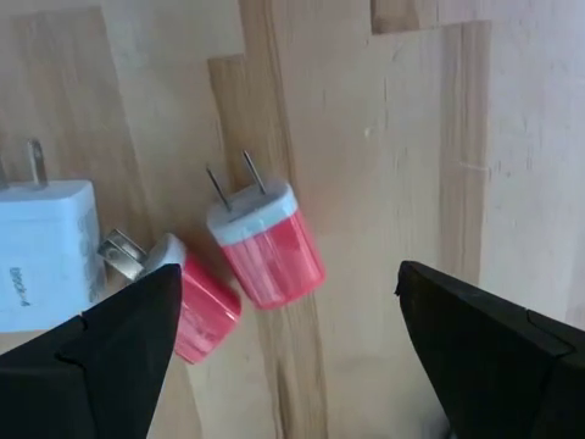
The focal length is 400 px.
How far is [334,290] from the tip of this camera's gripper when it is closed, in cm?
6.6

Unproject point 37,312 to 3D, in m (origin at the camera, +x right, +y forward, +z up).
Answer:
(-0.084, 0.123, -0.031)

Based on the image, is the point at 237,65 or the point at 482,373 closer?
the point at 482,373

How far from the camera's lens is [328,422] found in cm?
19.7

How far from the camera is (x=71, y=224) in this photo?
0.119m

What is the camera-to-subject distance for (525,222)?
178mm

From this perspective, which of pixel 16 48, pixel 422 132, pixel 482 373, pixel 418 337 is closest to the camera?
pixel 482 373

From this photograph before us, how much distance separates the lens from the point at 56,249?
11.9cm

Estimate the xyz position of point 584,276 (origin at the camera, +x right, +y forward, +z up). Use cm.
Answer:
(13.6, 19.4, -2.6)

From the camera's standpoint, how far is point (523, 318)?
0.075 m

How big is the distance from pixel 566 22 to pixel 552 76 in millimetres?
18

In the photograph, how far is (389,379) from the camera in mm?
195

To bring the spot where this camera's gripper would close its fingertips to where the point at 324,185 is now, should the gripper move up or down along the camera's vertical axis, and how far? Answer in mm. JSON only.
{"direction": "up", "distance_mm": 31}

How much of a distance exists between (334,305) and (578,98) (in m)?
0.126

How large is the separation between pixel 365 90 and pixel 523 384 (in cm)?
10.8

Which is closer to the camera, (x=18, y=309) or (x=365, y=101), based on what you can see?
(x=18, y=309)

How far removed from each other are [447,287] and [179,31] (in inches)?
4.45

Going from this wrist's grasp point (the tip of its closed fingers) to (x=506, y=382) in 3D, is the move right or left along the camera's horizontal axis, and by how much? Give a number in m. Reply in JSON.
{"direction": "right", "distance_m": 0.035}

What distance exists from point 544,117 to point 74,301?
0.186 metres

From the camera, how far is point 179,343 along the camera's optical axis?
134 millimetres

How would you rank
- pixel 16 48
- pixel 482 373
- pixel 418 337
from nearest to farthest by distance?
pixel 482 373 → pixel 418 337 → pixel 16 48

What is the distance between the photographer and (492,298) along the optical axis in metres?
0.085

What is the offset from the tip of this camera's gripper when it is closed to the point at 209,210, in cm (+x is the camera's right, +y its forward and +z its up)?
(-3.4, 3.7, 2.2)

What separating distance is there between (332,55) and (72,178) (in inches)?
4.05

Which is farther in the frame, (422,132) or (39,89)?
(422,132)

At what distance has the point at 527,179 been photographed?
6.69 inches

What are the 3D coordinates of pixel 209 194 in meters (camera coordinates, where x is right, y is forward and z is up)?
(-0.032, 0.149, 0.010)
